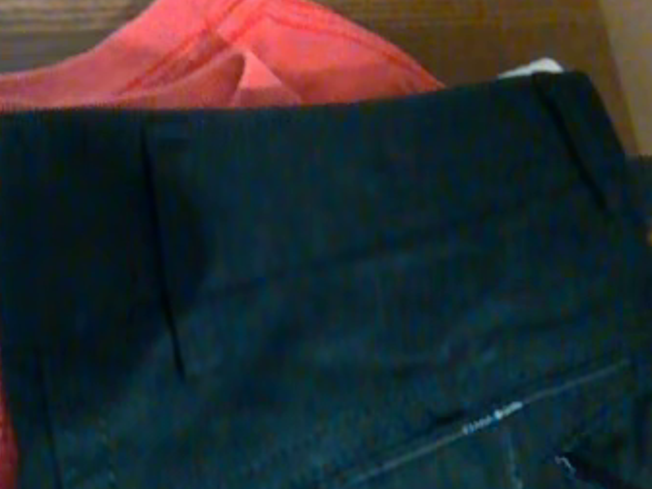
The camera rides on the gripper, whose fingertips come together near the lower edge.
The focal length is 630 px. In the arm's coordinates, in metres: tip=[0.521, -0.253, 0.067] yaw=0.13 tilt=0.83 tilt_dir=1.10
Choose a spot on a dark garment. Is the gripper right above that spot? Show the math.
Dark garment: pixel (334, 299)
Spot straight below the gripper: (145, 462)
Gap right in the image ≈ 0.049 m
Gap up in the image ≈ 0.037 m
Image right, in the arm's axes = (cos(yaw), sin(yaw)) = (cos(0.13), sin(0.13)) = (0.992, 0.130)
Image up, in the arm's axes = (-sin(yaw), cos(yaw)) = (-0.130, 0.992)
Move = gap right * image right + gap up * image up = 0.049 * (0.992, 0.130) + 0.037 * (-0.130, 0.992) = (0.044, 0.043) m
Goal = tip + move = (0.521, -0.253) + (0.044, 0.043) = (0.565, -0.210) m
Distance to move = sqrt(0.044^2 + 0.043^2) = 0.062 m
Lined up (within 0.02 m)? 0.062 >= 0.02, so no
